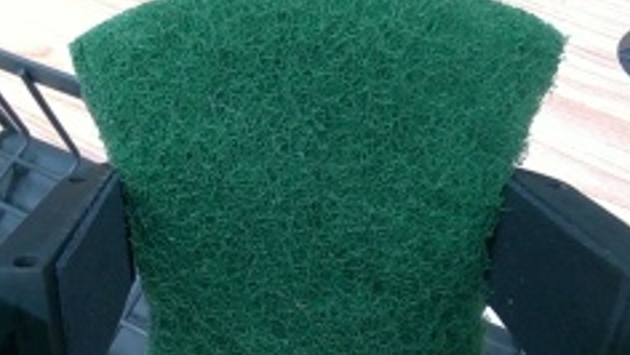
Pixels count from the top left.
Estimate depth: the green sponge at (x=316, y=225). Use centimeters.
8.5 cm

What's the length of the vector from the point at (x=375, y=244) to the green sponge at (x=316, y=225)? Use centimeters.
0.9 cm

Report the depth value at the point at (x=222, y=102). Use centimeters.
8.2 cm

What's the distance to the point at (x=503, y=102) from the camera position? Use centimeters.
8.7 cm

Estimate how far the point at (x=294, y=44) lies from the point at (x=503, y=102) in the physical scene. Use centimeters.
3.2 cm

